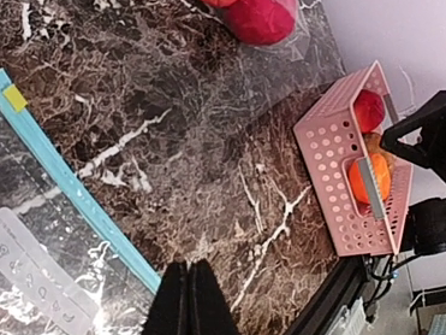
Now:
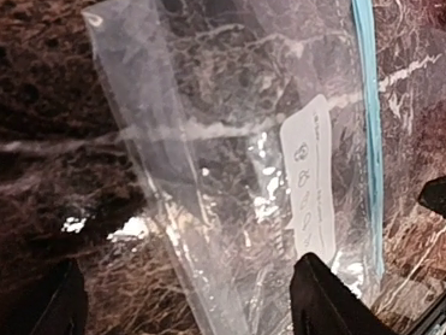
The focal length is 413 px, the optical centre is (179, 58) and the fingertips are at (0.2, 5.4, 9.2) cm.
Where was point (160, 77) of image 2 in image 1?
out of view
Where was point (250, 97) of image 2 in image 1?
out of view
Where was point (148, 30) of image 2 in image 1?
out of view
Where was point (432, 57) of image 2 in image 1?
[154, 118]
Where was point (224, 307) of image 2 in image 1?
out of view
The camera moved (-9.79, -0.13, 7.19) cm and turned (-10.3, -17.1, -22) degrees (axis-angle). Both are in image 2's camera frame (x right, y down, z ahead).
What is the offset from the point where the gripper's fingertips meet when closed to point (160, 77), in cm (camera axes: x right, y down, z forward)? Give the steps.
Same point in image 1: out of view, so can't triangulate
Depth by eye ≈ 10.8 cm
Right of the camera = (x - centre x) · depth / focal length = (160 - 179) · 10.8 / 413 = -0.5 cm
Down from the camera = (y - centre y) · depth / focal length = (77 - 58) · 10.8 / 413 = 0.5 cm
Offset = (right, down, depth) - fingertips = (-0.5, 0.5, 10.8) - (0.2, 5.4, 9.2) = (-0.7, -4.9, 1.6) cm
Between the fingers? no
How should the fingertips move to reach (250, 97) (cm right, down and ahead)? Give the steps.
Same point in image 1: out of view, so can't triangulate
Depth by eye ≈ 12.9 cm
Right of the camera = (x - centre x) · depth / focal length = (250 - 179) · 12.9 / 413 = 2.2 cm
Down from the camera = (y - centre y) · depth / focal length = (97 - 58) · 12.9 / 413 = 1.2 cm
Offset = (right, down, depth) - fingertips = (2.2, 1.2, 12.9) - (0.2, 5.4, 9.2) = (2.0, -4.2, 3.7) cm
Between the fingers? no
